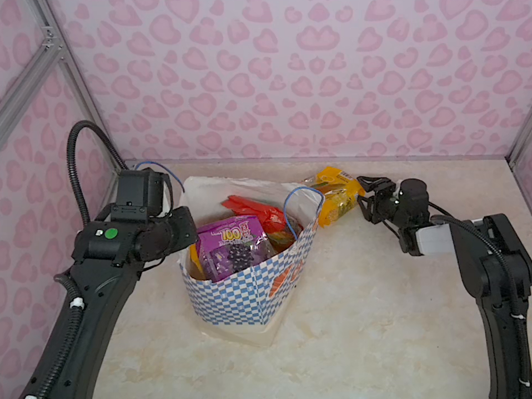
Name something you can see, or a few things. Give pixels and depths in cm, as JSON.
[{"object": "purple grape candy bag", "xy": [227, 248], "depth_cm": 77.9}, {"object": "red fruit candy bag", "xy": [274, 220], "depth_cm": 86.2}, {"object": "checkered paper bag", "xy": [255, 304], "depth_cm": 75.1}, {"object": "yellow fruit candy bag", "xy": [196, 268], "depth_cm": 82.3}]
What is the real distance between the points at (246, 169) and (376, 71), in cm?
45.5
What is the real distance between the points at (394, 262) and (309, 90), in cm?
48.7
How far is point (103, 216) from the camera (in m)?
0.566
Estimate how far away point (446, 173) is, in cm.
121.9
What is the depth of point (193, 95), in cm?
109.3
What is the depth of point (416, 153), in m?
1.264
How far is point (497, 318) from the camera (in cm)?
64.2
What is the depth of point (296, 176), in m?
1.184
